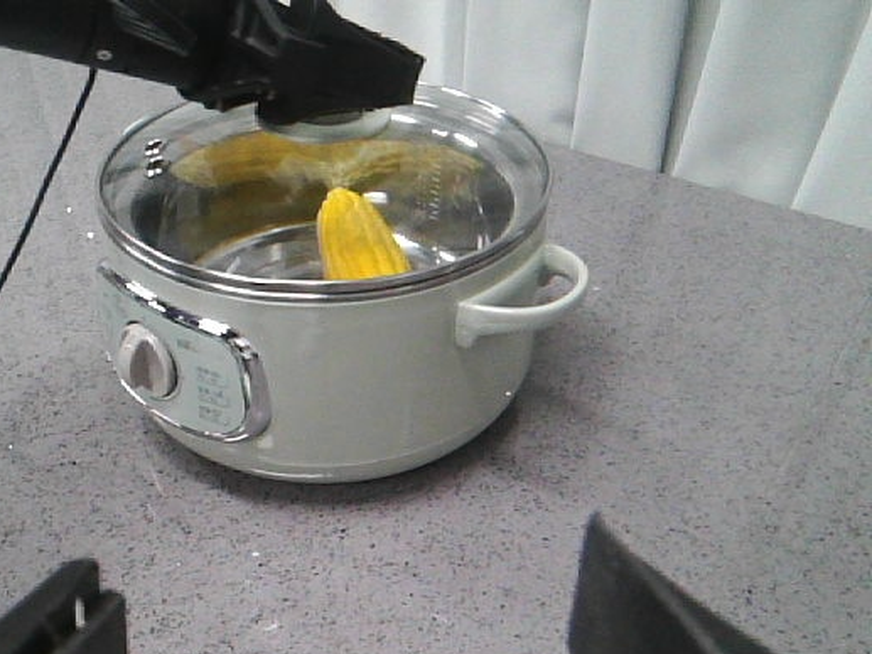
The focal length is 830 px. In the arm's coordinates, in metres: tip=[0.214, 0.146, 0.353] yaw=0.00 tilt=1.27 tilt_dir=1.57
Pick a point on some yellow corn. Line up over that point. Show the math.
Yellow corn: pixel (361, 236)
Spot straight below the gripper: below the image
Gap right in the image ~ 0.013 m
Gap up in the image ~ 0.351 m
Image right, in the arm's axes = (cos(yaw), sin(yaw)) = (cos(0.00), sin(0.00)) = (1.000, 0.000)
Image up, in the arm's axes = (-sin(yaw), cos(yaw)) = (0.000, 1.000)
Move = gap right * image right + gap up * image up = 0.013 * (1.000, 0.000) + 0.351 * (0.000, 1.000) = (0.013, 0.351) m
Goal = tip + move = (0.214, 0.146) + (0.013, 0.351) = (0.227, 0.497) m
Distance to move = sqrt(0.013**2 + 0.351**2) = 0.351 m
Lined up before the move (within 0.02 m)? 0.351 >= 0.02, so no
